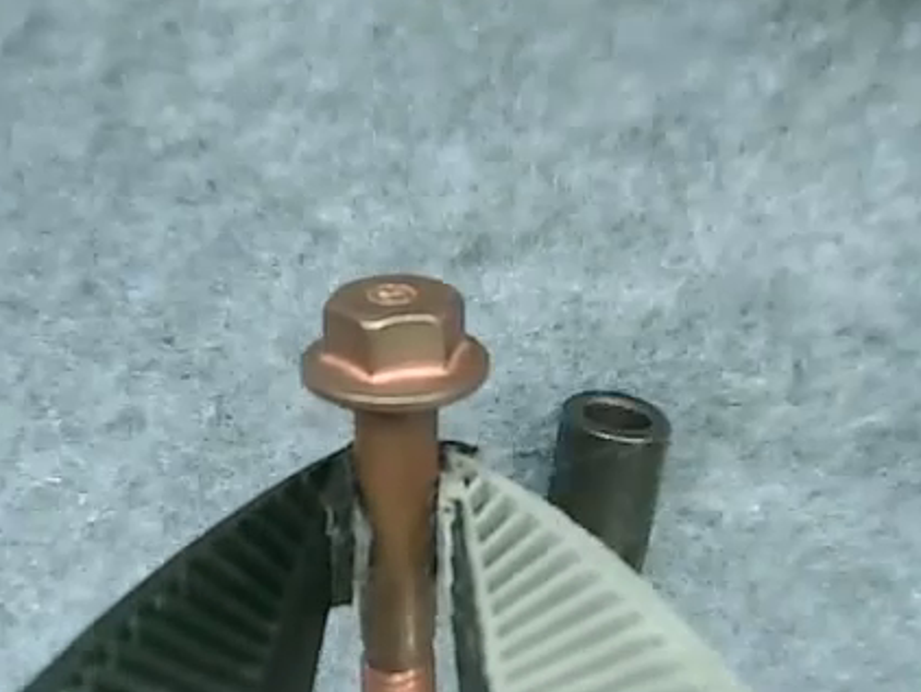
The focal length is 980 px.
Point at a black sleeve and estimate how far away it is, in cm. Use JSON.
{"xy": [609, 470], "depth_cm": 15.4}
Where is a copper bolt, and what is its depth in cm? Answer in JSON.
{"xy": [393, 446], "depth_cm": 11.4}
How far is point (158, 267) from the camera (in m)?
0.16
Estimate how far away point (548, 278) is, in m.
0.16
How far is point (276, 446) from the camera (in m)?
0.17
